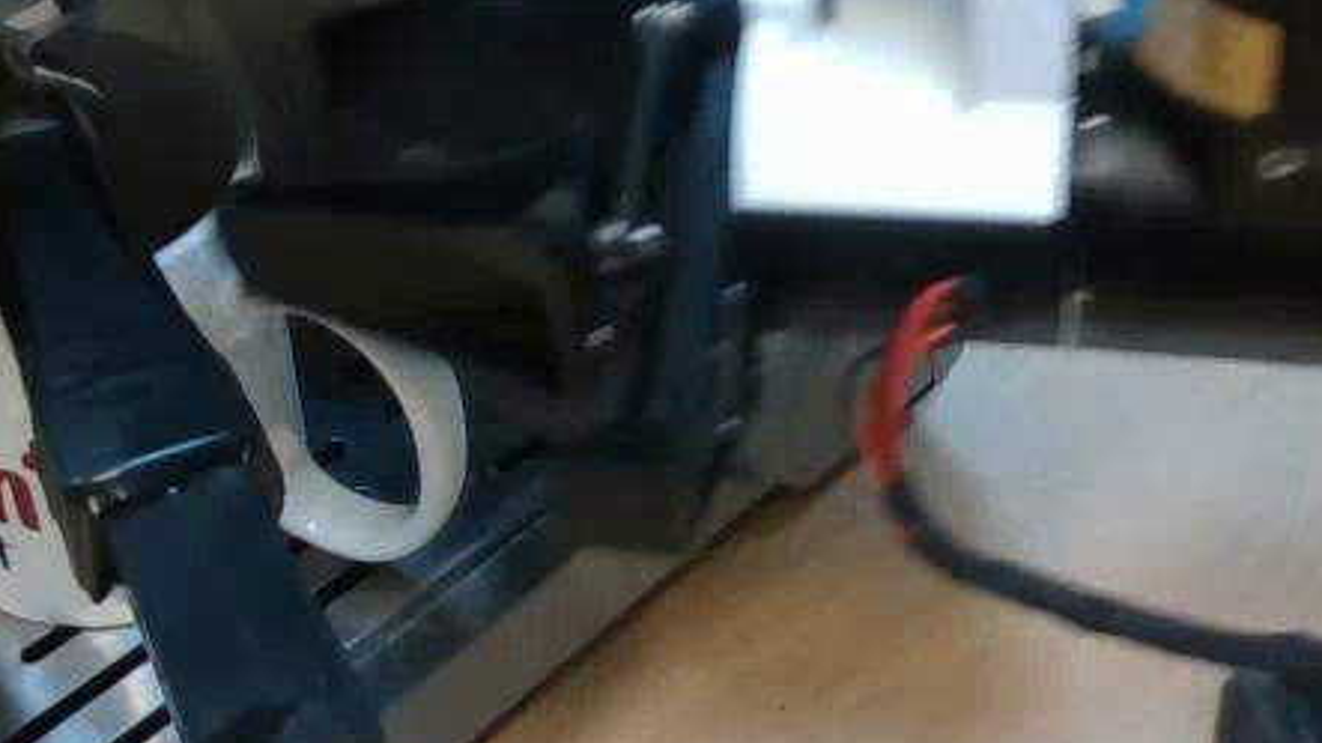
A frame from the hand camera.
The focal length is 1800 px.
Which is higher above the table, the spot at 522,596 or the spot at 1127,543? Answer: spot at 522,596
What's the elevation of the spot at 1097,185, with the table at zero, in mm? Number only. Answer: 193
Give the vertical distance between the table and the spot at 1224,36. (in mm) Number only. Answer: 224
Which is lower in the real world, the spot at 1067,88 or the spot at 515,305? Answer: spot at 515,305
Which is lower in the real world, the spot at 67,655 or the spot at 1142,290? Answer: spot at 67,655
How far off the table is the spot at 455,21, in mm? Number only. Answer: 175
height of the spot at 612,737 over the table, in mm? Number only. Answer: 0
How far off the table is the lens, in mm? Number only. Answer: 367
